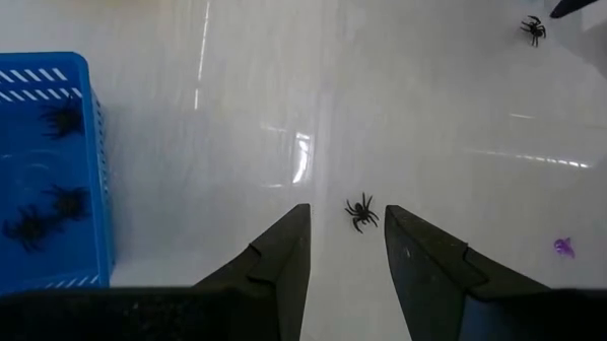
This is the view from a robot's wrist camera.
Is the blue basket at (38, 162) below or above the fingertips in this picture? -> Above.
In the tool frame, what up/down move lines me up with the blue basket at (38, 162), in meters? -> Down by 0.024 meters.
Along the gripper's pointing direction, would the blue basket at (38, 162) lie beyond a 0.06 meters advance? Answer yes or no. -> Yes.
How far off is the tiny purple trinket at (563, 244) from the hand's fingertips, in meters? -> 0.354 meters.
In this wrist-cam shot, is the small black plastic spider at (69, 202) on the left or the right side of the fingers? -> Left.
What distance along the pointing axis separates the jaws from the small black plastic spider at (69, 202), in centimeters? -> 11.1 centimeters.
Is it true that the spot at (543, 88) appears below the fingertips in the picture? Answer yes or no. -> No.
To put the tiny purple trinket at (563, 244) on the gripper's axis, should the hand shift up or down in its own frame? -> Down.
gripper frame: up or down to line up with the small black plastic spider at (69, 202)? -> Down.
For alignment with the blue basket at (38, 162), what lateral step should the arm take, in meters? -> Left by 0.209 meters.
